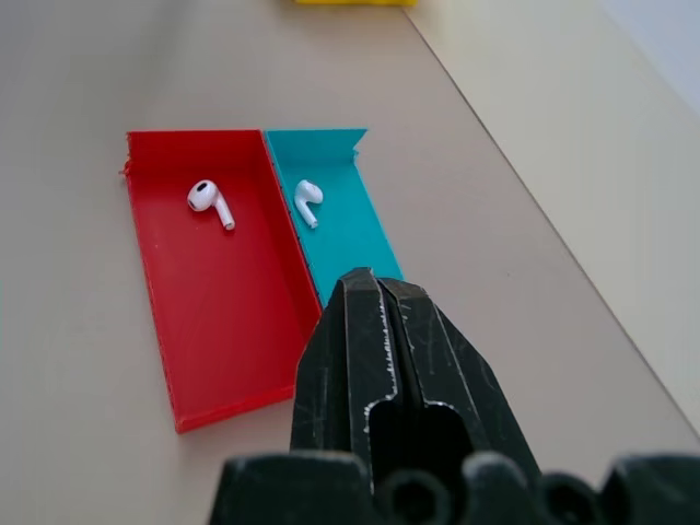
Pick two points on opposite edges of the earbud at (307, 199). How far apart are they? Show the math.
Physical size ≈ 2.4 cm
Endpoints: (304, 220), (311, 183)
Size in the image = sqrt((311 - 304)^2 + (220 - 183)^2) = 38 px
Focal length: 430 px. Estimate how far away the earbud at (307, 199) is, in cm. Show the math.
Distance = focal length * physical size / size in the image = 430 * 2.4 / 38 = 27.2 cm
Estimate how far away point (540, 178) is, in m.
0.381
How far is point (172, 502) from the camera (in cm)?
18.2
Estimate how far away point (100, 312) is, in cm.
20.6
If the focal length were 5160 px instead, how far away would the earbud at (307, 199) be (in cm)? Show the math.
Distance = focal length * physical size / size in the image = 5160 * 2.4 / 38 = 325.9 cm
